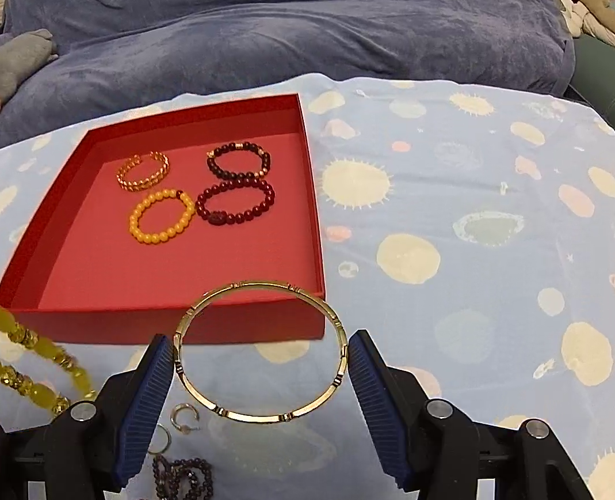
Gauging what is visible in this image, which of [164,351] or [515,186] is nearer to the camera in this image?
[164,351]

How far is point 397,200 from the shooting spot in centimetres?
29.3

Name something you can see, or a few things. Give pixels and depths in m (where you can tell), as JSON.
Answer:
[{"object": "gold bangle", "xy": [259, 352]}, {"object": "red tray", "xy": [156, 320], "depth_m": 0.188}]

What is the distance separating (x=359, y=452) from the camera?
0.558 ft

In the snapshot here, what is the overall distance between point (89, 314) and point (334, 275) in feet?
0.535

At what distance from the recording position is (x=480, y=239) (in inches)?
10.25

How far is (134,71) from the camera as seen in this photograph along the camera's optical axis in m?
0.766

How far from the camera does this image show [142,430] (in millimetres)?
77

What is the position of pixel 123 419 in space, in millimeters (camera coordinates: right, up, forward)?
(-42, -40, 69)

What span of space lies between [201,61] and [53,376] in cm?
80.6

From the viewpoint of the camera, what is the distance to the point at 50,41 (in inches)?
36.46

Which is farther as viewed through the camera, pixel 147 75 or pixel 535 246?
pixel 147 75

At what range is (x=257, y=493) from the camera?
0.157 meters

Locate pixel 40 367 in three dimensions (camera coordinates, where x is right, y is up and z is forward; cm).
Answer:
(-19.7, -9.0, 20.1)

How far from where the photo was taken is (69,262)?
0.870ft

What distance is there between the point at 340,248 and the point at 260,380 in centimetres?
11.2

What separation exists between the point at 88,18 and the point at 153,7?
1.051 ft

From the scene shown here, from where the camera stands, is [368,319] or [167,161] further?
[167,161]
